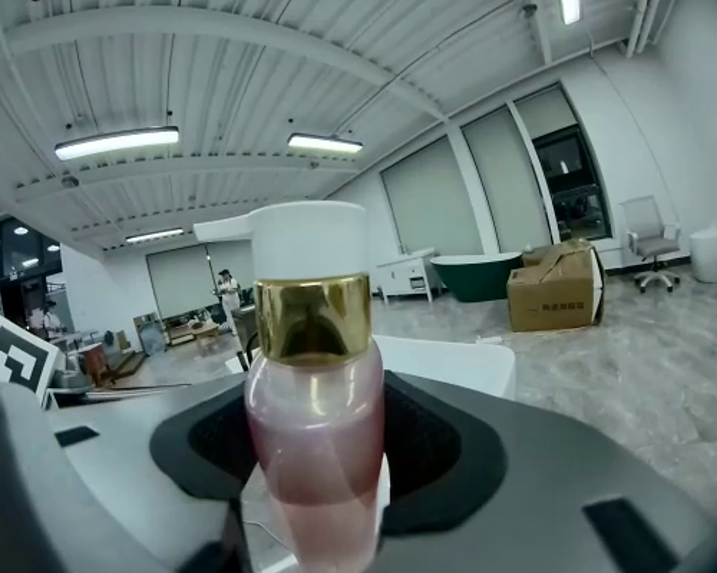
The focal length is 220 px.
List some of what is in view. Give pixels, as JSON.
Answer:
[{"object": "pink bottle", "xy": [314, 460]}]

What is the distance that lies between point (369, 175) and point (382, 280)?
84.67 inches

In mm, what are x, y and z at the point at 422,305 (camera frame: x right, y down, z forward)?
(996, 305, 3372)

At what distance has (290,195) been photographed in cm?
477.2

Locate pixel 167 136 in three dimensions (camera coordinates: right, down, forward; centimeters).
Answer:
(-163.4, -129.5, 119.1)

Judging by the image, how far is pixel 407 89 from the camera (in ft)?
6.44

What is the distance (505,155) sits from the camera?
2.53 meters

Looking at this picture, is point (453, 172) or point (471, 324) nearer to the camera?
point (471, 324)

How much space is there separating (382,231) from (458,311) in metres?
2.31

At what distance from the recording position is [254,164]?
8.344ft

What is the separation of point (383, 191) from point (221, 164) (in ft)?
9.55

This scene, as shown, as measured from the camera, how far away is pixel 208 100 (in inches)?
51.89

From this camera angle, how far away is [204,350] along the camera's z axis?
352.9cm

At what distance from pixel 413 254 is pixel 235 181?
333.2cm

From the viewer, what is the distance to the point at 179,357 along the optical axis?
3.28m

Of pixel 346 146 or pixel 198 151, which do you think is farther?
pixel 346 146

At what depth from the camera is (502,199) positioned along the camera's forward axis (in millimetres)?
2783
